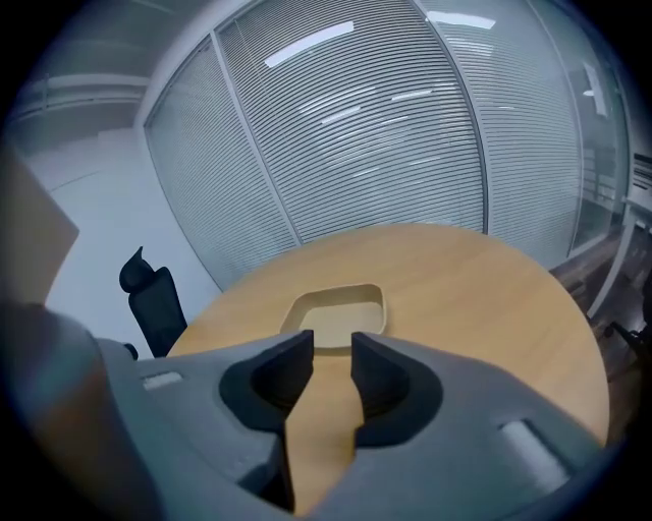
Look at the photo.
**I need to know: is the surface at (221, 325) over 70 centimeters from the camera? (Y/N)**
N

**Let me check the distance from the surface at (412, 228) to the surface at (430, 187).**
About 37.0 centimeters

**What depth does the camera see the surface at (193, 339) at?**
About 38.8 centimeters

**is the surface at (428, 291) further away than 53 centimeters from cam
(Y/N)**
N

**What depth does the camera see the surface at (315, 395) at?**
About 17.9 centimeters

**what depth is the surface at (412, 228) at**
About 53.7 centimeters

